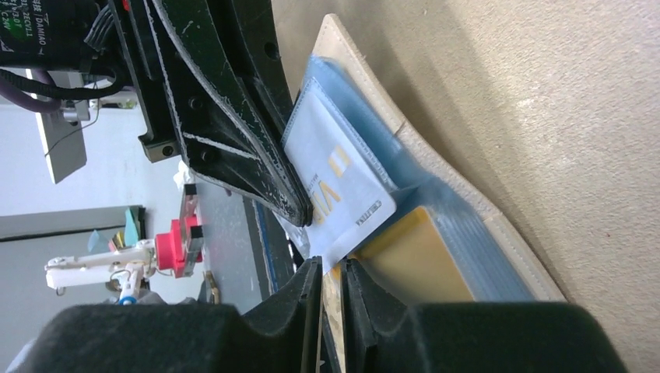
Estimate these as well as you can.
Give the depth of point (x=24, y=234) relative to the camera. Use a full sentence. From where the picture was taken, point (x=24, y=234) is about 241.3 centimeters away.
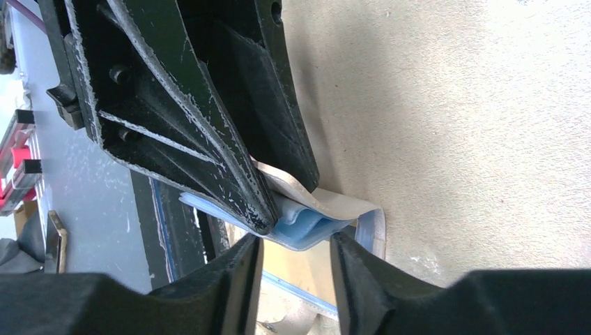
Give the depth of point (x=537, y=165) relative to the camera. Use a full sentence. From where the picture was taken, point (x=537, y=165) is about 12.8 centimeters away.
